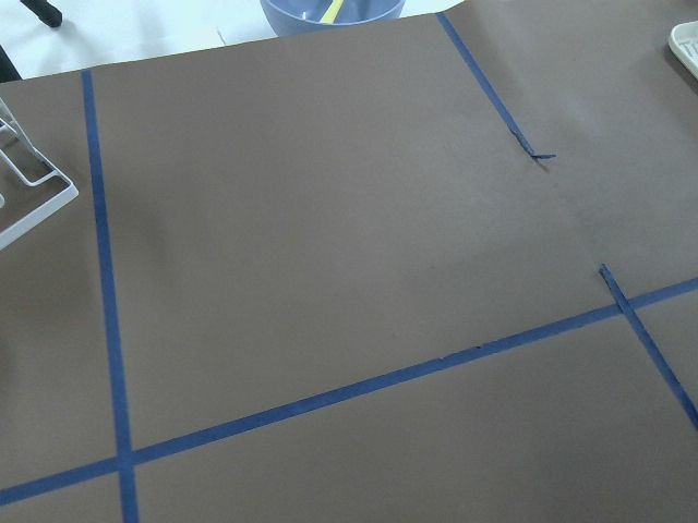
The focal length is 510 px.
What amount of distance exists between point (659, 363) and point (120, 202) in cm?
46.8

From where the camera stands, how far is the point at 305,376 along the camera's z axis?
38.0 centimetres

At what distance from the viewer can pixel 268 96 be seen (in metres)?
0.516

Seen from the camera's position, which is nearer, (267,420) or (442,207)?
(267,420)

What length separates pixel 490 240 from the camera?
450 millimetres

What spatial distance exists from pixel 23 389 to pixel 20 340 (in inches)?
1.53

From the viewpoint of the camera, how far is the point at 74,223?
42.9 cm

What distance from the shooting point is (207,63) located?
532mm

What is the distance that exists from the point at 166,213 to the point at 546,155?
36.5 cm

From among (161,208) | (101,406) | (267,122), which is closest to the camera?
(101,406)

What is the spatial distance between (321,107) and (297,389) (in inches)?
11.31

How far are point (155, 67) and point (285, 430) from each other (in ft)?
1.295

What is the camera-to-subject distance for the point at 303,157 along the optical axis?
481mm

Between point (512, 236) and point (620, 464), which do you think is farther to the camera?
point (512, 236)

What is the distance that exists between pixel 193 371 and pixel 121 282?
0.320 feet

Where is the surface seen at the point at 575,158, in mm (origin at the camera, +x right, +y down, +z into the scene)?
(224, -105, 503)

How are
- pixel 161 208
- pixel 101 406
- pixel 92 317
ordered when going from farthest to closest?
pixel 161 208 → pixel 92 317 → pixel 101 406

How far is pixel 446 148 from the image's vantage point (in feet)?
1.634

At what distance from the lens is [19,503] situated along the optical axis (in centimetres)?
32.7

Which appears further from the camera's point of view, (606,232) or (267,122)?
(267,122)

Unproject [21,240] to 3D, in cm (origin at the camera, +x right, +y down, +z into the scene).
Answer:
(-27.1, -2.0, 41.8)

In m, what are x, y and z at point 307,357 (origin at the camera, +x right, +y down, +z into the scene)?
(-0.033, 0.071, 0.387)

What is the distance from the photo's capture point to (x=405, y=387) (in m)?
0.381
